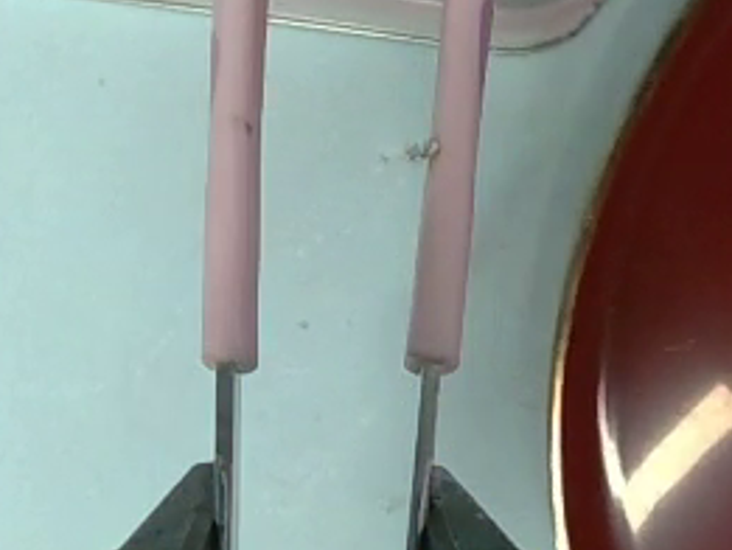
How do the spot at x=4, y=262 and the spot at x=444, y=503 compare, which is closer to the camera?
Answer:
the spot at x=444, y=503
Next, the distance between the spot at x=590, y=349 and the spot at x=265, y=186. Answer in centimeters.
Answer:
approx. 8.1 centimetres
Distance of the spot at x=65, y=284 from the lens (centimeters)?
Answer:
approx. 26.0 centimetres
